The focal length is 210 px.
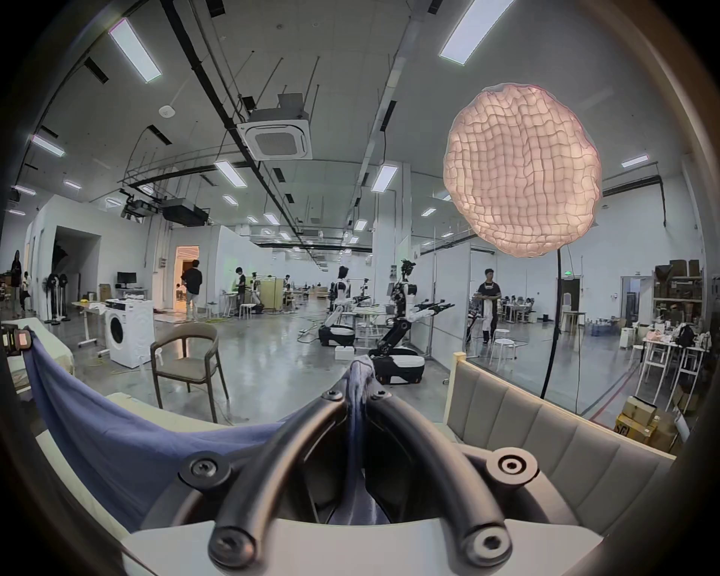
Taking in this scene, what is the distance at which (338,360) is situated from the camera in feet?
10.94

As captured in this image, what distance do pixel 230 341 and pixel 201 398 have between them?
7.901ft

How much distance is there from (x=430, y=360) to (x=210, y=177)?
899.3 cm

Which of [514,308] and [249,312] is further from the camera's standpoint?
[514,308]

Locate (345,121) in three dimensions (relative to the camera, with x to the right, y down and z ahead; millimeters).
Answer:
(-374, -4150, 4233)

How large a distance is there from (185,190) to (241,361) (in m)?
6.96

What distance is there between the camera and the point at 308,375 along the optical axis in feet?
8.63

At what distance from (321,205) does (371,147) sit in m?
4.80

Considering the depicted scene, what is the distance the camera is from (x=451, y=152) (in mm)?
934

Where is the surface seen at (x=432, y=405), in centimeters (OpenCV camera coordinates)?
(75.2, 122.0, 192.6)

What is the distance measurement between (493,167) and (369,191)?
22.000 ft

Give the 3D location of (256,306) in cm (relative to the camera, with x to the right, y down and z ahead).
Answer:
(-355.9, 61.3, 674.7)

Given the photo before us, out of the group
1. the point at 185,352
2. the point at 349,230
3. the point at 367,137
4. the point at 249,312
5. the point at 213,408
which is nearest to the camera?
the point at 213,408

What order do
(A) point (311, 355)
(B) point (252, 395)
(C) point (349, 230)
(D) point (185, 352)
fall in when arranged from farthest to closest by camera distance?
1. (C) point (349, 230)
2. (A) point (311, 355)
3. (B) point (252, 395)
4. (D) point (185, 352)

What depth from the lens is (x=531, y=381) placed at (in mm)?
2448

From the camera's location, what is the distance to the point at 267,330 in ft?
16.13

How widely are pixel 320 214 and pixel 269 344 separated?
6181 mm

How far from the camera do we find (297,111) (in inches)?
88.71

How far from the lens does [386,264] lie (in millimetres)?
6168

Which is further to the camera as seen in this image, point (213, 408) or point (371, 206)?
point (371, 206)

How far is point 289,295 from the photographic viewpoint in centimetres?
732.7

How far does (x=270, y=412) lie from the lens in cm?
165.3

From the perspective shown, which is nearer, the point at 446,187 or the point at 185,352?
the point at 446,187
